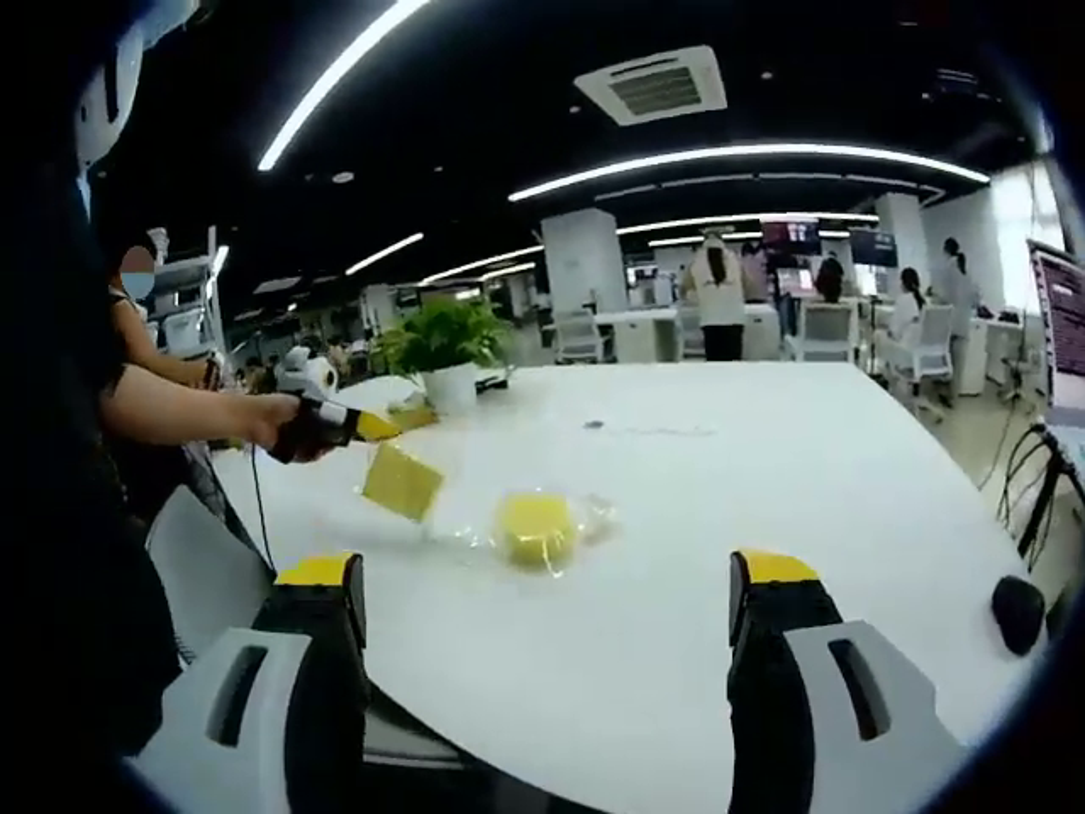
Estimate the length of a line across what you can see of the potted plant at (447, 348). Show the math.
Real size: about 26.2 cm
Edge pixels: (420, 376), (489, 307)
Size in pixels = sqrt((489 - 420)^2 + (376 - 307)^2) = 98 px
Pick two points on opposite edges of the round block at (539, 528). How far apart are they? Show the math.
Real size: about 7.8 cm
Edge pixels: (499, 535), (573, 524)
Size in pixels = sqrt((573 - 499)^2 + (535 - 524)^2) = 75 px
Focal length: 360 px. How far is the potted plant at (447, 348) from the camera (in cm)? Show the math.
Depth = focal length * real size / size in pixels = 360 * 26.2 / 98 = 96.2 cm
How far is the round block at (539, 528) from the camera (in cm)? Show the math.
Depth = focal length * real size / size in pixels = 360 * 7.8 / 75 = 37.4 cm
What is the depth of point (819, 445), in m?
0.444
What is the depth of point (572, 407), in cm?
85.1
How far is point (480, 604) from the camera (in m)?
0.298
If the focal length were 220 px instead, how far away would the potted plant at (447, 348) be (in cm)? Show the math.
Depth = focal length * real size / size in pixels = 220 * 26.2 / 98 = 58.8 cm
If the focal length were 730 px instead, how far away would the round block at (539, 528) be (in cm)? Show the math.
Depth = focal length * real size / size in pixels = 730 * 7.8 / 75 = 75.9 cm
